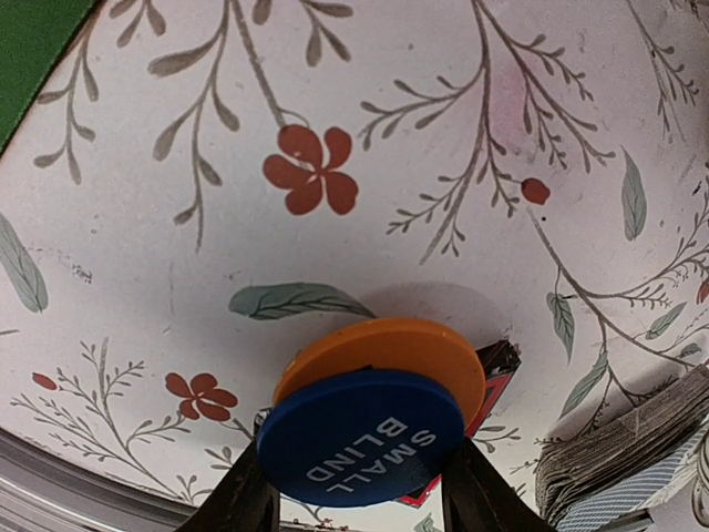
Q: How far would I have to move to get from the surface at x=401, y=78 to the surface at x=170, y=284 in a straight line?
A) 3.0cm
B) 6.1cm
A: B) 6.1cm
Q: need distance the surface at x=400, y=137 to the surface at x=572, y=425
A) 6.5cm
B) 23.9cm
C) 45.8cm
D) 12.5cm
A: D) 12.5cm
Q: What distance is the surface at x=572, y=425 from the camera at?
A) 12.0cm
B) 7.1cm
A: A) 12.0cm
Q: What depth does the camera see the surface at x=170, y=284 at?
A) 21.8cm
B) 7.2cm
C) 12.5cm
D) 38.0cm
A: B) 7.2cm
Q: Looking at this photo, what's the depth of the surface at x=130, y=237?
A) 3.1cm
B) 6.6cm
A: B) 6.6cm
